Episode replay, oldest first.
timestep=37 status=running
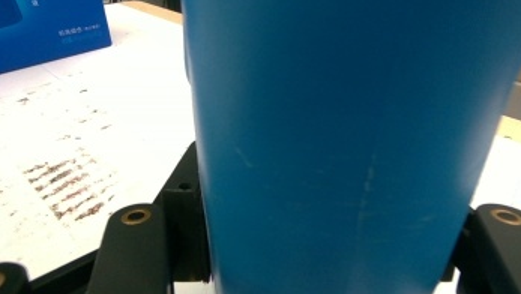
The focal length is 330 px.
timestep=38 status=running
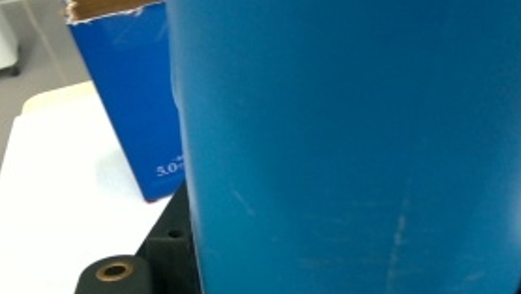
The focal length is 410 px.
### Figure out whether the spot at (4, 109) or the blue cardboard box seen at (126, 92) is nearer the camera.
the blue cardboard box seen at (126, 92)

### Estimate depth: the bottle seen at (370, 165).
4.6 centimeters

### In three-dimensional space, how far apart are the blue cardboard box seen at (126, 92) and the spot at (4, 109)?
181.9 centimeters

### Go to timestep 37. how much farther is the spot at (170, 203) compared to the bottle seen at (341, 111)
3.9 centimeters

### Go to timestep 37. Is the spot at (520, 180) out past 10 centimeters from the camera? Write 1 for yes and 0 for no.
1

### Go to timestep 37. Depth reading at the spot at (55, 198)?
20.5 centimeters

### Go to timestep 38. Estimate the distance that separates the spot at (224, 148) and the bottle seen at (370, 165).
1.8 centimeters

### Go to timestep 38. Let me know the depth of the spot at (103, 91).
29.9 centimeters

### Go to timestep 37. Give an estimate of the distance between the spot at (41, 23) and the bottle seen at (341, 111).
42.3 centimeters

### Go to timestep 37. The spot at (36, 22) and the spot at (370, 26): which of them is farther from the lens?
the spot at (36, 22)

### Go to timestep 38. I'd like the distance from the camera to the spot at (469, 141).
4.3 centimeters

